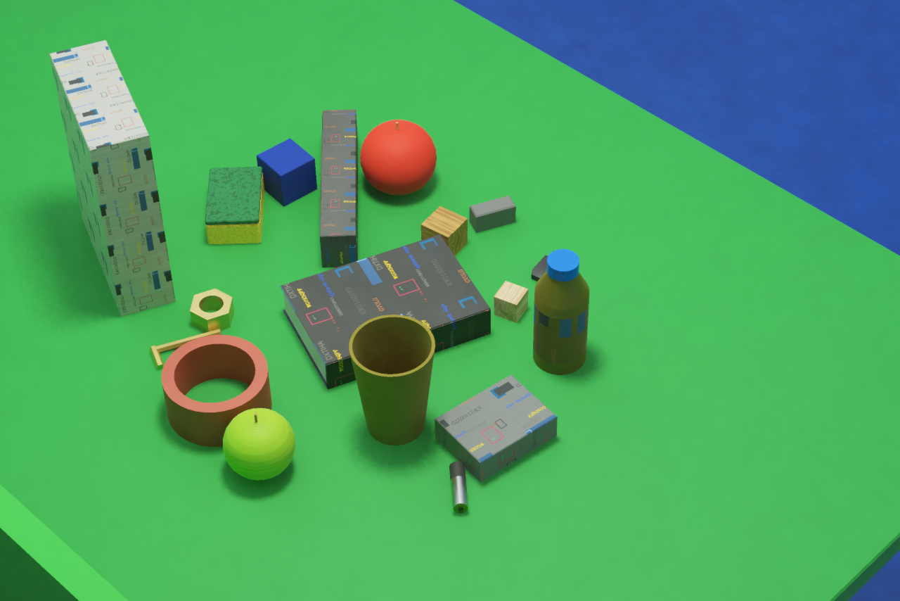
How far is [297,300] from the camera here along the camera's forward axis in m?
1.850

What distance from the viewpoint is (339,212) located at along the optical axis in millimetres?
1926

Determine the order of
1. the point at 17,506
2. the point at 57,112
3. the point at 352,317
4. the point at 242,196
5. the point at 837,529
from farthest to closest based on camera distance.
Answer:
the point at 57,112 → the point at 242,196 → the point at 352,317 → the point at 837,529 → the point at 17,506

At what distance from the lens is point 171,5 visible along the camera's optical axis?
2.260m

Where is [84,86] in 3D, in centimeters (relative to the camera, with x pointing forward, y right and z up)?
(179.9, -34.8, 20.3)

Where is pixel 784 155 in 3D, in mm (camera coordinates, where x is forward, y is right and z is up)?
(3160, 559, 243)

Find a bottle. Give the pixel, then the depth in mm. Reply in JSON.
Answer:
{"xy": [560, 315], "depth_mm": 1766}

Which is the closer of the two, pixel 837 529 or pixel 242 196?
pixel 837 529

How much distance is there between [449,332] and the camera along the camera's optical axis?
1.835m

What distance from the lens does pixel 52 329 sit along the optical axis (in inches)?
73.81

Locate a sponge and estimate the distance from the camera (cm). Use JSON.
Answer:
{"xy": [235, 205], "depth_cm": 195.2}

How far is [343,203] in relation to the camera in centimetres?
193.6

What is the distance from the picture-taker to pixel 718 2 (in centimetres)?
346.8

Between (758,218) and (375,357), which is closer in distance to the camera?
(375,357)

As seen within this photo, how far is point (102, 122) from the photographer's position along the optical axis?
176.1 cm

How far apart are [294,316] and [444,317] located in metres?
0.150

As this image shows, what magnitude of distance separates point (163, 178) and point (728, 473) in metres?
0.702

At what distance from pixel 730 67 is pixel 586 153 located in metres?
1.344

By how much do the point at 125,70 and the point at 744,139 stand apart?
134.0cm
